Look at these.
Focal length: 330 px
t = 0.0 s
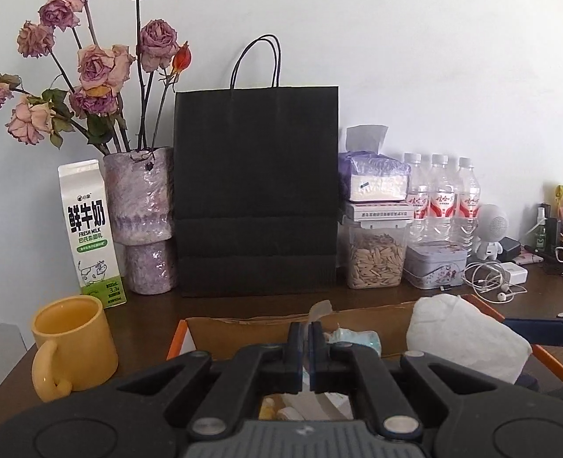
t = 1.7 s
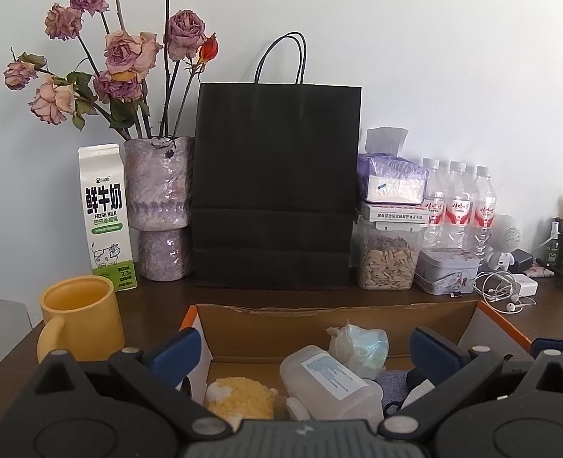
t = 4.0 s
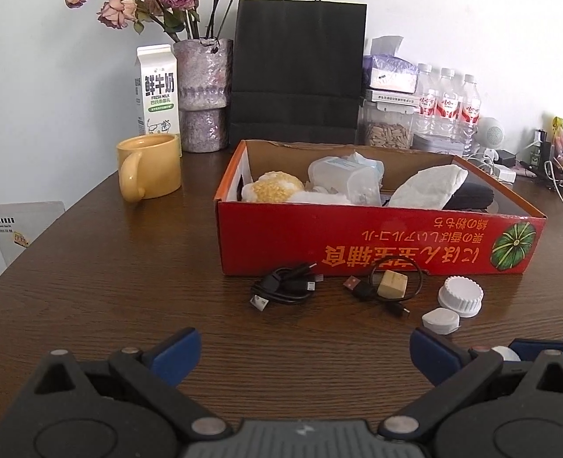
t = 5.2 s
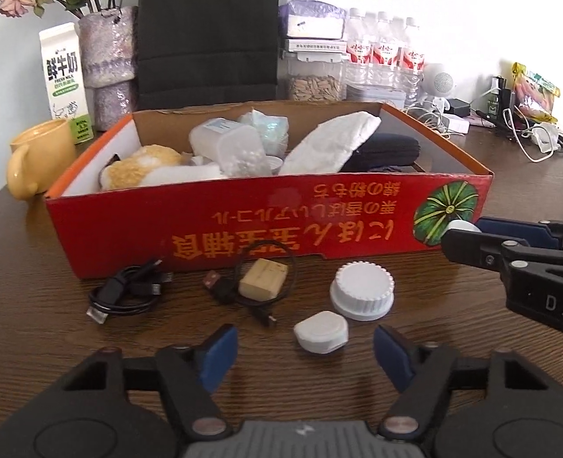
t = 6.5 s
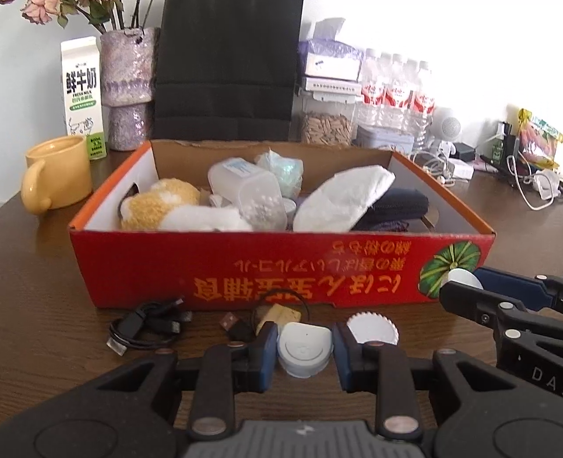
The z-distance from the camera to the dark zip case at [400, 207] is 10.4 in.
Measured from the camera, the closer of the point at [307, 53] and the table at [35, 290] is the table at [35, 290].
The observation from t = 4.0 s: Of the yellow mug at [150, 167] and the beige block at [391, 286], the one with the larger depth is the yellow mug.
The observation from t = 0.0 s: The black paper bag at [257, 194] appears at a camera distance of 19.5 in.
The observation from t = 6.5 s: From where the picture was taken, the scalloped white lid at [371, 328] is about 8.3 in away.
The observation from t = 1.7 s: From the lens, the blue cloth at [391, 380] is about 11.7 in away.
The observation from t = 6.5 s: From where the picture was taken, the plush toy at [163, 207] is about 10.1 in away.
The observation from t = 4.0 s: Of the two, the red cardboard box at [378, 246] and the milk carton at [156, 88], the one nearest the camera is the red cardboard box.
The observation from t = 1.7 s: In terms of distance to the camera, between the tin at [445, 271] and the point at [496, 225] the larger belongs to the point at [496, 225].
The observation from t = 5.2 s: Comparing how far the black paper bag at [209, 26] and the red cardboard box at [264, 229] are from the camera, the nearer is the red cardboard box.
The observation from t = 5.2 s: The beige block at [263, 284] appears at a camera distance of 7.8 in.
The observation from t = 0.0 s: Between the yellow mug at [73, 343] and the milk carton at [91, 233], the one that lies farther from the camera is the milk carton.
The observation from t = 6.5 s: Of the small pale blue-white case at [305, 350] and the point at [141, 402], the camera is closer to the point at [141, 402].
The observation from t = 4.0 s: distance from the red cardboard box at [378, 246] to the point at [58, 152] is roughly 36.0 in
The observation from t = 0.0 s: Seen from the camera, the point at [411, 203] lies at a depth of 22.2 in.
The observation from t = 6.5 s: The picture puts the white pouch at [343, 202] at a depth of 10.7 in.
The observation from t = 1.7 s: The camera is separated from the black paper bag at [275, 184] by 19.7 in.
